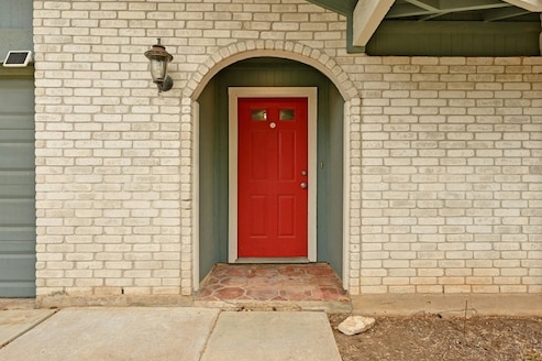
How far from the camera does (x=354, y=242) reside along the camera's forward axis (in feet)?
10.7

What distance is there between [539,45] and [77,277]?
471 cm

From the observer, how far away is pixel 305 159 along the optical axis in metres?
4.47

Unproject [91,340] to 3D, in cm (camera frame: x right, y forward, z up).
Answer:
(-132, 264, -118)

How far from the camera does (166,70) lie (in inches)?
124

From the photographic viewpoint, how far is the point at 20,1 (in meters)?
3.31

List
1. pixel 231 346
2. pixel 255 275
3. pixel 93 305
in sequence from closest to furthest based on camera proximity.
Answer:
1. pixel 231 346
2. pixel 93 305
3. pixel 255 275

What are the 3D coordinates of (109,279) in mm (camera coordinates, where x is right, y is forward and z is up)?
(-1448, 3209, -883)

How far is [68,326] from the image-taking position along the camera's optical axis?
2855mm

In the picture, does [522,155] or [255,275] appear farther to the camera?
[255,275]

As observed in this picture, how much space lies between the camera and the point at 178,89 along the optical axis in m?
3.24

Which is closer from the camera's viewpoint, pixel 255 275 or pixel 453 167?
pixel 453 167

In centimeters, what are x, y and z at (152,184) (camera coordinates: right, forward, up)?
(-107, 323, -4)

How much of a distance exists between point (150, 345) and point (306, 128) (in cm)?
294

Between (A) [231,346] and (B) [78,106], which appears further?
(B) [78,106]

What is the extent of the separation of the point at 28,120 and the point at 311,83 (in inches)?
118

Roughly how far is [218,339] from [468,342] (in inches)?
75.6

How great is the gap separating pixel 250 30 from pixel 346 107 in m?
1.13

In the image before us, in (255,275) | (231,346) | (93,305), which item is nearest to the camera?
(231,346)

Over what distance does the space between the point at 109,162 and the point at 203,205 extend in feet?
3.37

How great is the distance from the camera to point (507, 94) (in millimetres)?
3242

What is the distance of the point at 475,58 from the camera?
3.25m

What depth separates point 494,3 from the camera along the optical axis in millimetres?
2850
